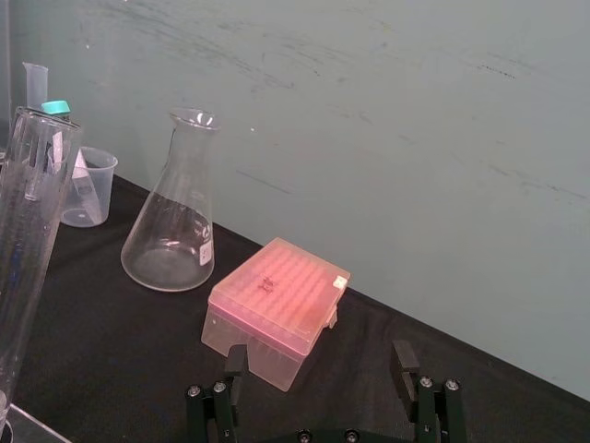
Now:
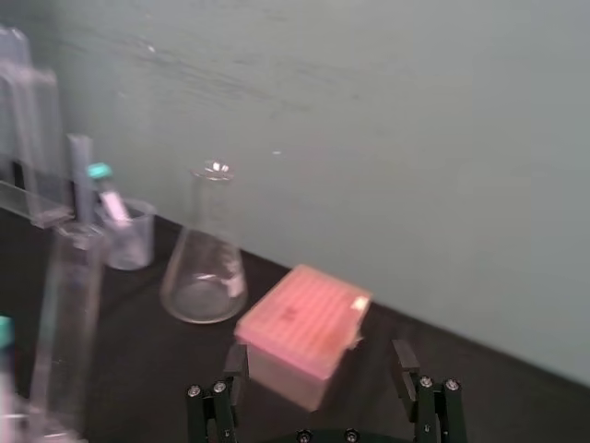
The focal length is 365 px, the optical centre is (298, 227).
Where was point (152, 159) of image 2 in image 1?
[117, 121]
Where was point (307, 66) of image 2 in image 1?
[295, 39]
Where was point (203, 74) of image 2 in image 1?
[182, 34]
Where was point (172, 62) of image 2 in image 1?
[149, 17]
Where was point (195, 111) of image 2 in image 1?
[170, 74]
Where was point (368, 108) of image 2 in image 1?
[354, 90]
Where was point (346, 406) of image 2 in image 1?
[319, 387]
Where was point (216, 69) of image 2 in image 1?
[197, 31]
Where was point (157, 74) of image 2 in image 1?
[130, 28]
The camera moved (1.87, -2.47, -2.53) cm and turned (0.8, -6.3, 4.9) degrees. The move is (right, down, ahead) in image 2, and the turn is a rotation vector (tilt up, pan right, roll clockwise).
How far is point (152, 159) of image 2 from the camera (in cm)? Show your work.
Same point in image 1: (117, 121)
Lens distortion: small
Corrected for the turn = (117, 121) rotated by (-0.8, 6.3, -4.9) degrees = (158, 145)
Parallax in y = 145 − 159 = -14 px
Pixels from centre = 145 − 227 = -82 px
Depth = (focal length × move down − pixels from centre × move ahead) / parallax = (365 × (-2.47) − (-82) × (-2.53)) / (-14) = (-901.55 − 207.46) / (-14) = -1109.01 / (-14) = 79.2 cm
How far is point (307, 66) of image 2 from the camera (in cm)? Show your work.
Same point in image 1: (295, 39)
Lens distortion: small
Corrected for the turn = (295, 39) rotated by (-0.8, 6.3, -4.9) degrees = (319, 44)
Parallax in y = 44 − 66 = -22 px
Pixels from centre = 44 − 227 = -183 px
Depth = (focal length × move down − pixels from centre × move ahead) / parallax = (365 × (-2.47) − (-183) × (-2.53)) / (-22) = (-901.55 − 462.99) / (-22) = -1364.54 / (-22) = 62.0 cm
